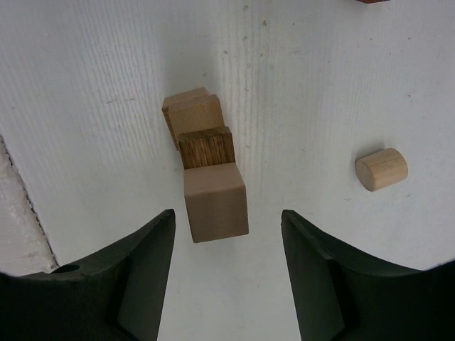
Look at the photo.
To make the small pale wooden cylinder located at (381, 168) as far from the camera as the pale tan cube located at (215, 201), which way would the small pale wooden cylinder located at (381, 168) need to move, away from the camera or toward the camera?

toward the camera

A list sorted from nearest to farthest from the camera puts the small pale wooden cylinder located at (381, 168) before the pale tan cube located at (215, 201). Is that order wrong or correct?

wrong

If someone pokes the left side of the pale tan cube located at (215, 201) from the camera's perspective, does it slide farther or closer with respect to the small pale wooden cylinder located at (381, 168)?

closer

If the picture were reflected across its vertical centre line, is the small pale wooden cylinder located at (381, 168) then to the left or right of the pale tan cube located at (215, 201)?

left

